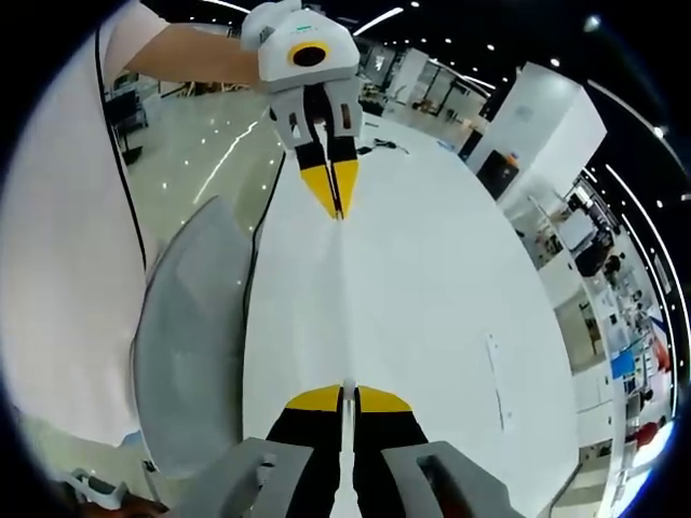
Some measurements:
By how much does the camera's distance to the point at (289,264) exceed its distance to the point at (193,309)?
~7.1 inches.
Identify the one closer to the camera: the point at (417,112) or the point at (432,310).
The point at (432,310).
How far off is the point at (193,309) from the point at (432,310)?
~19.5 inches.
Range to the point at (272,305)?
~16.2 inches.
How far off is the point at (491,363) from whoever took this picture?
~18.9 inches.
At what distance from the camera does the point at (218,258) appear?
~14.3 inches.
